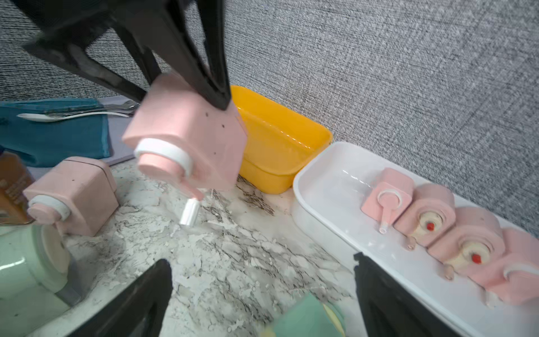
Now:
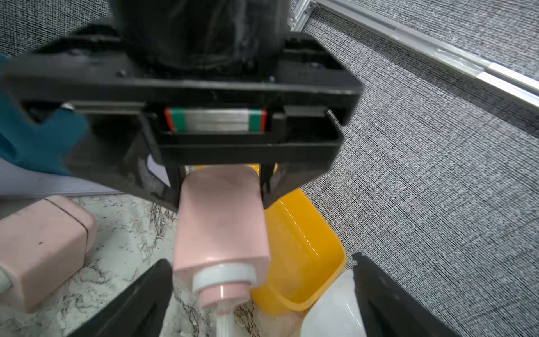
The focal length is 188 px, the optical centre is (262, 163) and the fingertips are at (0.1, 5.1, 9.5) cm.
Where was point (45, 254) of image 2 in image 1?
[80, 185]
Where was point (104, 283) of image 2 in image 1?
[139, 211]
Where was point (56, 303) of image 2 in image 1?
[111, 228]
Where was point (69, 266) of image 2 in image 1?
[106, 200]
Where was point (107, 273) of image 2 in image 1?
[138, 206]
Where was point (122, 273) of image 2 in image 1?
[150, 203]
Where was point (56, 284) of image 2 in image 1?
[104, 215]
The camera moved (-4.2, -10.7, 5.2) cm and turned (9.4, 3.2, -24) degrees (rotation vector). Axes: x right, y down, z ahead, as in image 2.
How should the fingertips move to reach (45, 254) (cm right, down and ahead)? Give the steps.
In image 1: (80, 185)
Lens distortion: small
Without the rotation = (80, 185) rotated by (-9.4, -3.2, 24) degrees = (60, 134)
Disparity in y = 134 − 254 = -120 px
Pixels from centre = 134 − 163 = -29 px
Depth = (focal length × move down − pixels from centre × move ahead) / disparity = (188 × (-10.7) − (-29) × 5.2) / (-120) = (-2011.6 − (-150.8)) / (-120) = -1860.8 / (-120) = 15.5 cm
Right of the camera ≈ -17.9 cm
Down from the camera ≈ 7.0 cm
From the fingertips = (right, down, depth) − fingertips = (-17.9, 7.0, 15.5) − (0.1, 5.1, 9.5) = (-18.0, 1.9, 6.0) cm
Is that point where the fingertips would close? no
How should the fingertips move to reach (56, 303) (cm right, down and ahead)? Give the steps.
In image 1: (111, 228)
Lens distortion: small
Without the rotation = (111, 228) rotated by (-9.4, -3.2, 24) degrees = (64, 190)
Disparity in y = 190 − 303 = -113 px
Pixels from centre = 190 − 163 = 27 px
Depth = (focal length × move down − pixels from centre × move ahead) / disparity = (188 × (-10.7) − 27 × 5.2) / (-113) = (-2011.6 − 140.4) / (-113) = -2152 / (-113) = 19.0 cm
Right of the camera ≈ -20.8 cm
Down from the camera ≈ 13.2 cm
From the fingertips = (right, down, depth) − fingertips = (-20.8, 13.2, 19.0) − (0.1, 5.1, 9.5) = (-20.9, 8.1, 9.5) cm
Is that point where the fingertips would close? no
